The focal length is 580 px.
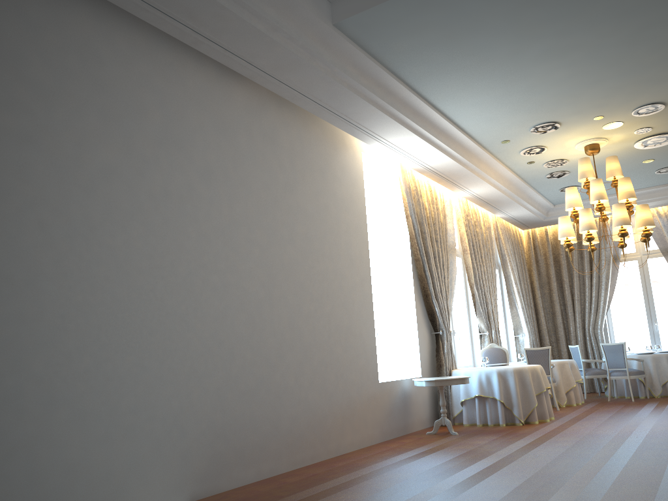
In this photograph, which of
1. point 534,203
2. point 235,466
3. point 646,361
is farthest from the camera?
point 534,203

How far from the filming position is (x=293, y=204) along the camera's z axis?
6.80 m

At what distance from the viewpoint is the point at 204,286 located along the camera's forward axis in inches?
212

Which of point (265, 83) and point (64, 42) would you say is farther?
point (265, 83)

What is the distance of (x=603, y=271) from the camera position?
1352 cm

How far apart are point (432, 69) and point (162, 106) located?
3.14 m

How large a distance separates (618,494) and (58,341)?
4200 mm

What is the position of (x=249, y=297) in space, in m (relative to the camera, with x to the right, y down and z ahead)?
(-0.86, 0.47, 5.89)

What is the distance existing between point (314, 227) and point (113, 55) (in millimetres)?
3060

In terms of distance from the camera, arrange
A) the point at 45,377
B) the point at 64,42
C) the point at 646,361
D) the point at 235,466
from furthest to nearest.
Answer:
the point at 646,361
the point at 235,466
the point at 64,42
the point at 45,377

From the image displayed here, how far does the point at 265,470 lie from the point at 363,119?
14.0 feet

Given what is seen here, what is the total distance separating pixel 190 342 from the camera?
5.13 metres

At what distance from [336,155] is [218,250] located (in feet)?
9.21

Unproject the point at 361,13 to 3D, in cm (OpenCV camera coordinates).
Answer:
(26, -226, 550)

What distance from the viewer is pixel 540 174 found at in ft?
36.0

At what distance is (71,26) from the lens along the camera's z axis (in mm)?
4599

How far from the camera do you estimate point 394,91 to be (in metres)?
7.03

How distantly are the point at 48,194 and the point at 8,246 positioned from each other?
1.65 ft

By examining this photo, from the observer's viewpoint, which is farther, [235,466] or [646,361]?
[646,361]

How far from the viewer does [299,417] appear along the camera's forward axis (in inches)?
247

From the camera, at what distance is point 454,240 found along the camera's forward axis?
420 inches

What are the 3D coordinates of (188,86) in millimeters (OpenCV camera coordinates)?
(-1414, -1591, 5610)

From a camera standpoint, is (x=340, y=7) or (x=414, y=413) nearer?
(x=340, y=7)
